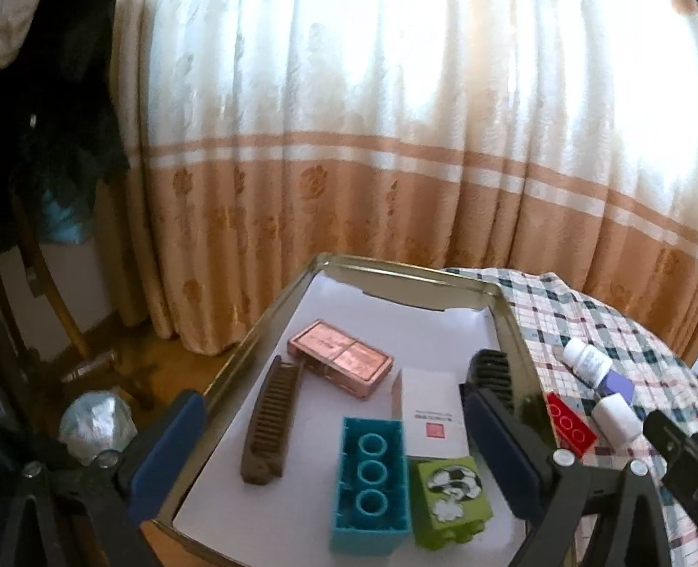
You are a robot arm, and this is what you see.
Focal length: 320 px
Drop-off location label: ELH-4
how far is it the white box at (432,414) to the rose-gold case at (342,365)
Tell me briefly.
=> Approximately 7.4 centimeters.
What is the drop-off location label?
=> The drop-off location label is ELH-4.
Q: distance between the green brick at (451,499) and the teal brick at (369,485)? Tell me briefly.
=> Roughly 4.2 centimeters in a straight line.
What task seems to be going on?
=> Small objects seem to be being picked up or sorted using grippers.
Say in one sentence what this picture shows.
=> A shallow tray lined in white holds an assortment of small items, with dark gripper jaws reaching in from the bottom of the view.
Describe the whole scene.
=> A metal-rimmed tray with several small objects in it sits in front of a closed, patterned curtain lit from behind. To the right, a few more small items lie on a checked cloth, and to the left there is a wooden-coloured floor with dark clothing hanging above it. Parts of grippers show along the lower edge.
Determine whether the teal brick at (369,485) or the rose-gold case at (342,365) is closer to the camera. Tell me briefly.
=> It looks like the teal brick is nearer.
